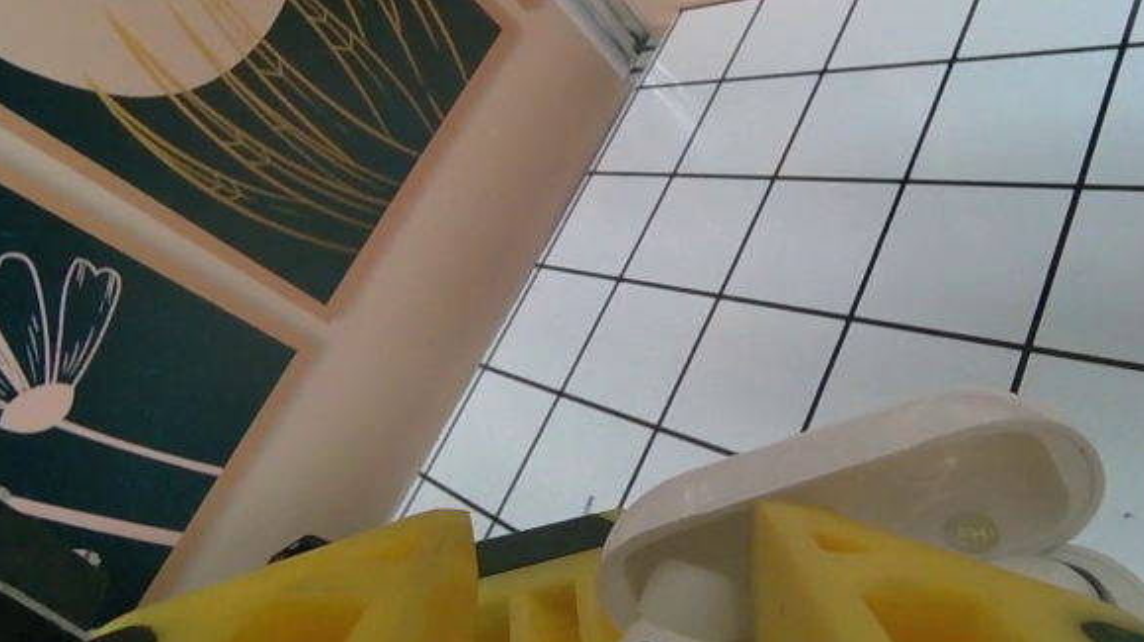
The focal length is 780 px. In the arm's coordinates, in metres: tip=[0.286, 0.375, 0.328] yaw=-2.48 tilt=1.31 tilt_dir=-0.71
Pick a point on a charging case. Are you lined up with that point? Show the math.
Charging case: at (892, 457)
Spot straight below the gripper: (627, 555)
Error right in the picture ≈ 0.032 m
Error up in the picture ≈ 0.004 m
Picture right, in the arm's axes = (cos(yaw), sin(yaw)) = (cos(-2.48), sin(-2.48)) = (-0.789, -0.614)
Picture up, in the arm's axes = (-sin(yaw), cos(yaw)) = (0.614, -0.789)
Move = error right * picture right + error up * picture up = 0.032 * (-0.789, -0.614) + 0.004 * (0.614, -0.789) = (-0.023, -0.023) m
New position = tip + move = (0.286, 0.375) + (-0.023, -0.023) = (0.263, 0.352) m
Length of the move = sqrt((-0.023)^2 + (-0.023)^2) = 0.033 m
Lined up (within 0.02 m)? 0.033 >= 0.02, so no
